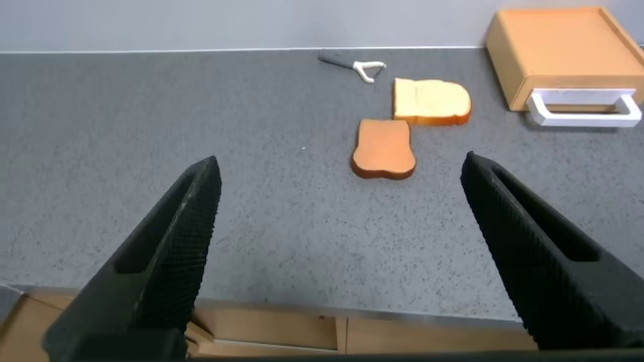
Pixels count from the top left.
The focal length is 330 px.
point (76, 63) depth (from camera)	773 millimetres
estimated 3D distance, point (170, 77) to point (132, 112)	117 millimetres
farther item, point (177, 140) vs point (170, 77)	point (170, 77)
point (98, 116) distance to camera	647 millimetres
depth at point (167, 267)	78 millimetres
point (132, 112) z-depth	646 millimetres
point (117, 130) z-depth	618 millimetres
